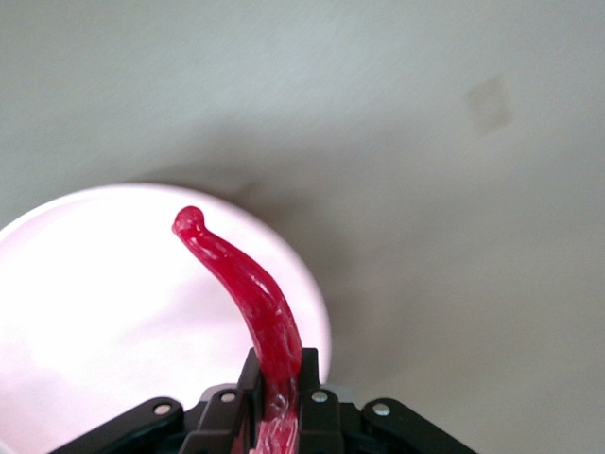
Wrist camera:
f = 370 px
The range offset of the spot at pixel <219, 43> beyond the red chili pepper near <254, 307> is 6.0 centimetres.
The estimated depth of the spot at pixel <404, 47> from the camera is 20.1 centimetres.
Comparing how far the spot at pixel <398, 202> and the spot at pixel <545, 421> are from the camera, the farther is the spot at pixel <545, 421>.
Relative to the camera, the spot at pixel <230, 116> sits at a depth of 20.0 centimetres.
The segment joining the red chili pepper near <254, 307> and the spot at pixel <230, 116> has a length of 11.6 centimetres.
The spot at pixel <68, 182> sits 19.9 centimetres from the camera.
